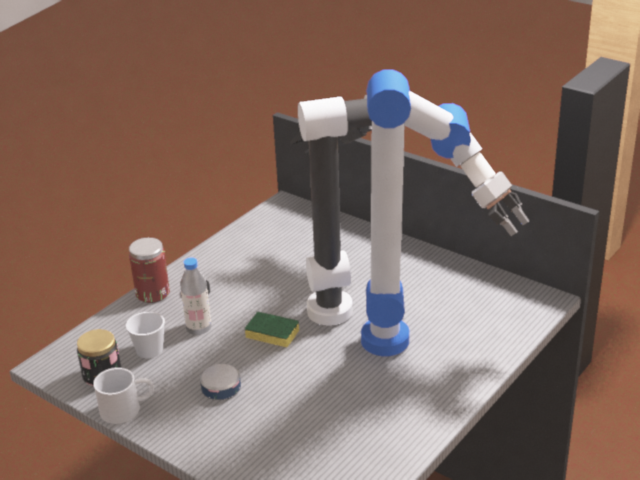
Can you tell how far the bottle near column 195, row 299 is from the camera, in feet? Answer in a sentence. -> The depth of the bottle near column 195, row 299 is 7.6 feet.
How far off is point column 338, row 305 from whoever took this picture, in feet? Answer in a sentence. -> Seen from the camera, point column 338, row 305 lies at a depth of 7.8 feet.
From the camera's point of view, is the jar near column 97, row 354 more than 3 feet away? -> Yep
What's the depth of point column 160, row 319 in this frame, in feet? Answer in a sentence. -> The image puts point column 160, row 319 at a depth of 7.6 feet.
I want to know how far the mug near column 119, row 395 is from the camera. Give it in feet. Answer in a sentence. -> Measured from the camera, the mug near column 119, row 395 is 6.9 feet away.
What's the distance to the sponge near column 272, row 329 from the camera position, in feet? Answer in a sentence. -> The camera sees the sponge near column 272, row 329 at a depth of 7.7 feet.
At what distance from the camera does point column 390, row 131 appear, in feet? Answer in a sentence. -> The z-distance from the camera to point column 390, row 131 is 6.6 feet.
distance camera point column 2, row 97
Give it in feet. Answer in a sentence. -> Judging by eye, point column 2, row 97 is 17.8 feet from the camera.
